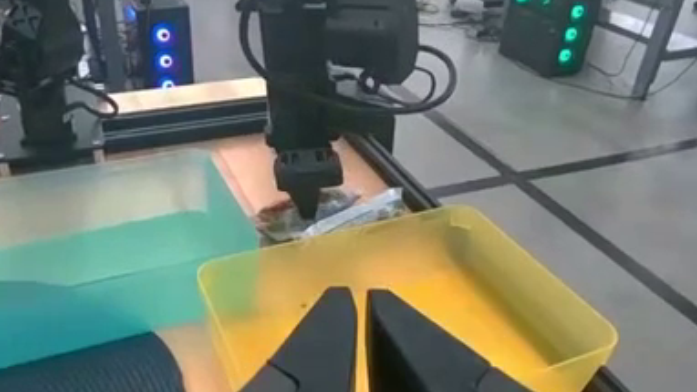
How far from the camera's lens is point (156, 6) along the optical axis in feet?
8.679

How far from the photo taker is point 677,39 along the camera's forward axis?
11.890ft

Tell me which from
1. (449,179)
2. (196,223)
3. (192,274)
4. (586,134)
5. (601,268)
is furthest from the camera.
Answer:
(586,134)

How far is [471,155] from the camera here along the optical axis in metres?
2.653

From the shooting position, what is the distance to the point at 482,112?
10.080ft

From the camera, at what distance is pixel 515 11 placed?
3.713 metres

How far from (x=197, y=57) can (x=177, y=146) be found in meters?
2.898

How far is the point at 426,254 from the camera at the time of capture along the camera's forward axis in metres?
0.546

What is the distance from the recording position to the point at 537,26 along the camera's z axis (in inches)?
141.33

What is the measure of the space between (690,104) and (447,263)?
3.315 metres

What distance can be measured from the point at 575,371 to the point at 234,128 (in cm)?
52.9

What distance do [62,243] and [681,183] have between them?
262.5 centimetres

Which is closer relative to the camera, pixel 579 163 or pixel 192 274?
pixel 192 274

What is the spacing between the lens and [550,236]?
2.158 m

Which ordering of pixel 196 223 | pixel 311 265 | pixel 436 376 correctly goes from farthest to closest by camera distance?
pixel 196 223 → pixel 311 265 → pixel 436 376

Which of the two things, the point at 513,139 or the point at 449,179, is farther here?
the point at 513,139

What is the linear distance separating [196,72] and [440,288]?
9.819 feet

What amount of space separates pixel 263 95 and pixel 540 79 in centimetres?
299.3

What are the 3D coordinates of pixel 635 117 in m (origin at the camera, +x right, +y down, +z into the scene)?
(1.448, -0.394, 3.125)

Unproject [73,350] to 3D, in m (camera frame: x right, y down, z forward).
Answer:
(-0.216, 0.121, 0.438)

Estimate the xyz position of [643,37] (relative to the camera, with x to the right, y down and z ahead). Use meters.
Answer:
(1.590, -0.858, 3.364)

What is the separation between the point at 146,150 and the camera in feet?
2.412
